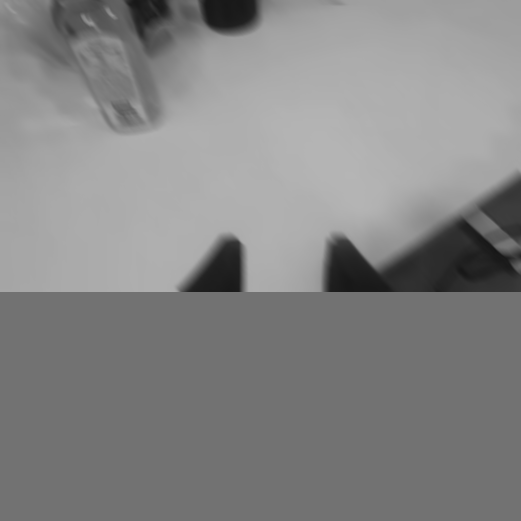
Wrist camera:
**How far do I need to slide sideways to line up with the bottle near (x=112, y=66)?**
Left 6.2 inches.

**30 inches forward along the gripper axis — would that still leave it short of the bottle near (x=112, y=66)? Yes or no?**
No.

